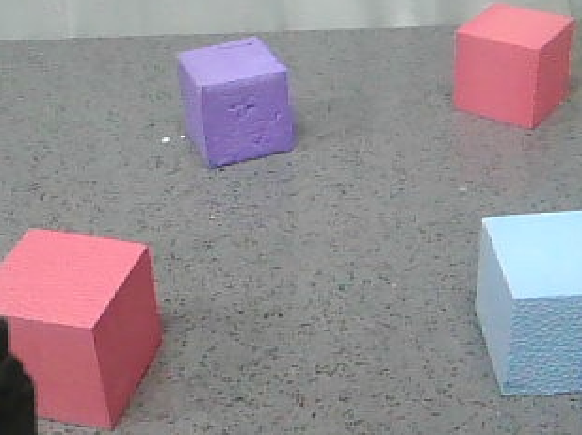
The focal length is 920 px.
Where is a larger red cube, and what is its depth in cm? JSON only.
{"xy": [511, 51], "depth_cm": 60.7}
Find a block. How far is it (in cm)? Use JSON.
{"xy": [72, 292], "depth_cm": 40.1}
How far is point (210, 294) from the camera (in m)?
0.49
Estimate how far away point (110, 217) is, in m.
0.56
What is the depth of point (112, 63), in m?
0.74
